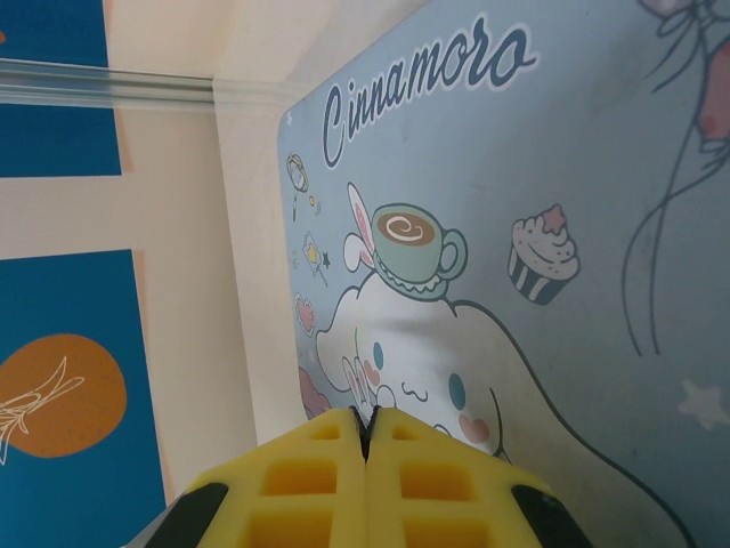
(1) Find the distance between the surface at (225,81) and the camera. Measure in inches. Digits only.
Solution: 22.2
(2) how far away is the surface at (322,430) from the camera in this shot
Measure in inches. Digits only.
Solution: 3.1
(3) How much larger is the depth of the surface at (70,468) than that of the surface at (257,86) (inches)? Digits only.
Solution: 5.6
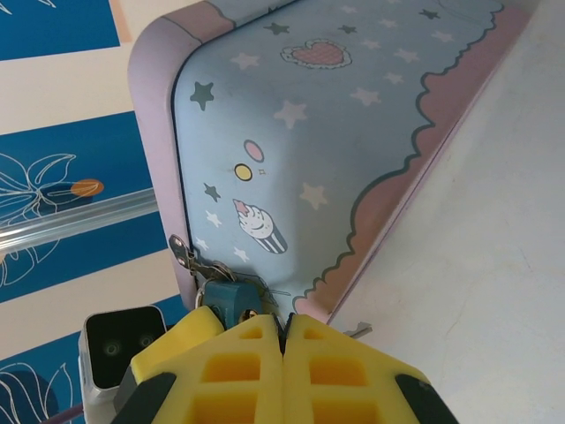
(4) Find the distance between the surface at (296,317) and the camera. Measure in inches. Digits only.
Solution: 3.4
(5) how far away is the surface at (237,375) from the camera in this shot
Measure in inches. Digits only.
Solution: 2.9
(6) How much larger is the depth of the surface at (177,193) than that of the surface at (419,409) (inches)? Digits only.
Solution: 2.1
